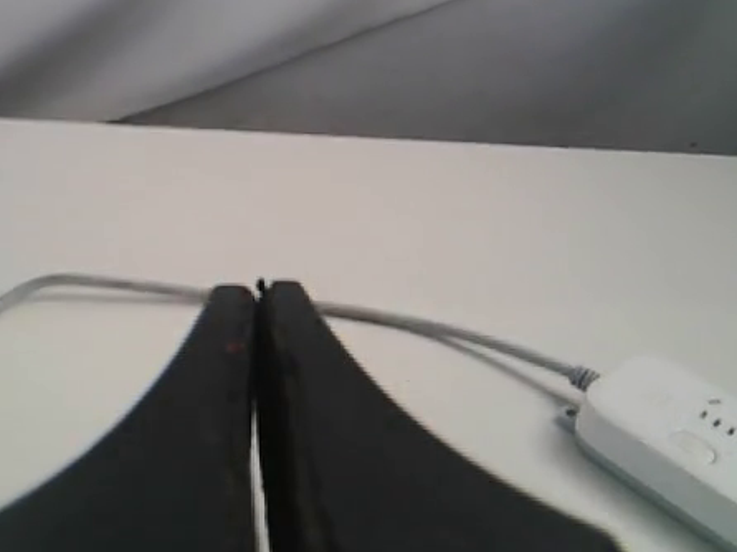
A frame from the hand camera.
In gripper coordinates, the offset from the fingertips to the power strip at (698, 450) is 7.7 in to the right, 6.9 in down and 7.6 in forward.
